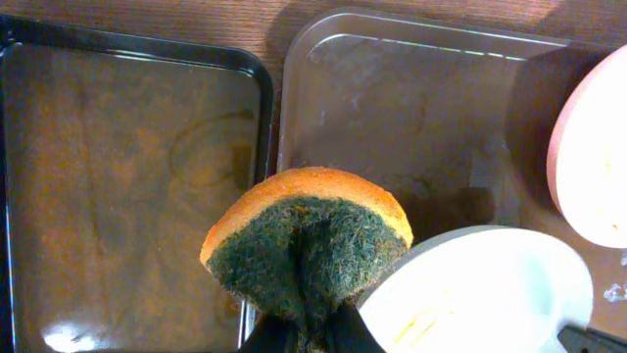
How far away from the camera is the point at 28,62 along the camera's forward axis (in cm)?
21.0

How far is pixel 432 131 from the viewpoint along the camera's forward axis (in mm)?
261

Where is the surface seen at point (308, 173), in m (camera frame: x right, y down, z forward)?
(-0.002, -0.001, 0.080)

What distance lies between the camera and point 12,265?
0.758 ft

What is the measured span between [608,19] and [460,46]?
0.446 feet

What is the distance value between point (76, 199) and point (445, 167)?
287 millimetres

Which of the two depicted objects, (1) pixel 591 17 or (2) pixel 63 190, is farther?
(1) pixel 591 17

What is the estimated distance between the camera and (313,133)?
0.809 feet

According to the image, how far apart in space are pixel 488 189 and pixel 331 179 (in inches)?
9.84

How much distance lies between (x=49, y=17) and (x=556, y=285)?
1.295 ft

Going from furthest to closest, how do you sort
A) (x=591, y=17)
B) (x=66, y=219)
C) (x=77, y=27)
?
1. (x=591, y=17)
2. (x=66, y=219)
3. (x=77, y=27)

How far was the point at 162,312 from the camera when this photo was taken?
25.5cm

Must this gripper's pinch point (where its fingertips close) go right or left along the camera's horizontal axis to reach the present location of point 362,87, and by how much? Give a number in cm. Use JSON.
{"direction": "right", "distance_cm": 3.8}

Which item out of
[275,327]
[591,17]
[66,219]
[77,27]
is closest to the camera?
[275,327]

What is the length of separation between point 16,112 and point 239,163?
0.499 feet

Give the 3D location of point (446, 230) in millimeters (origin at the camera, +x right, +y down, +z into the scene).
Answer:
(115, 47, 279)

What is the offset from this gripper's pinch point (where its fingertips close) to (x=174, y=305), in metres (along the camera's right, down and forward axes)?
(-0.113, 0.070, 0.160)

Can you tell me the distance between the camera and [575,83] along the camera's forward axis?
0.891 ft

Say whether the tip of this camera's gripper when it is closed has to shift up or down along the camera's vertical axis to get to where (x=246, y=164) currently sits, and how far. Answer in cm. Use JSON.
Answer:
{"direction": "up", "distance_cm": 4.4}

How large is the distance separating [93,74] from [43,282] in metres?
0.161

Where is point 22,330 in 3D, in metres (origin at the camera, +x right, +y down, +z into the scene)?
(-0.224, 0.117, 0.241)

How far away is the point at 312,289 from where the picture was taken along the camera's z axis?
0.069m

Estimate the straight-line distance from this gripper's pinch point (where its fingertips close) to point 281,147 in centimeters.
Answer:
15.7

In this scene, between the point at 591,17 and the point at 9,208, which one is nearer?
the point at 9,208

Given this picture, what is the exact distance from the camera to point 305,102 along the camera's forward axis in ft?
0.793

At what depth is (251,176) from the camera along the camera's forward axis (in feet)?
0.804
